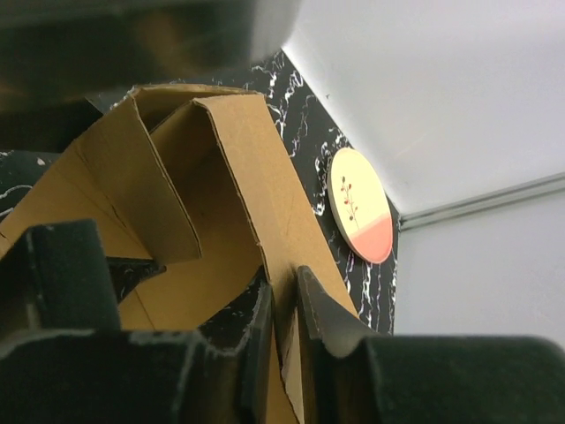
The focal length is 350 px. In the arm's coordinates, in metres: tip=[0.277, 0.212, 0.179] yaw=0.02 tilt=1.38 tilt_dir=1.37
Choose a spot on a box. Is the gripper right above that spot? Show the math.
Box: pixel (229, 159)
Spot straight below the gripper: (281, 260)
Gap right in the picture ≈ -0.044 m
Gap up in the picture ≈ 0.023 m
Picture right, in the arm's axes = (cos(yaw), sin(yaw)) = (cos(0.02), sin(0.02)) = (1.000, 0.020)
Picture up, in the arm's axes = (-sin(yaw), cos(yaw)) = (-0.020, 1.000)
Move = gap right * picture right + gap up * picture up = -0.044 * (1.000, 0.020) + 0.023 * (-0.020, 1.000) = (-0.044, 0.022) m
New position = tip + move = (0.277, 0.212) + (-0.044, 0.022) = (0.233, 0.234) m
Length of the move = sqrt((-0.044)^2 + 0.022^2) = 0.049 m
Lined up (within 0.02 m)? 0.049 >= 0.02, so no
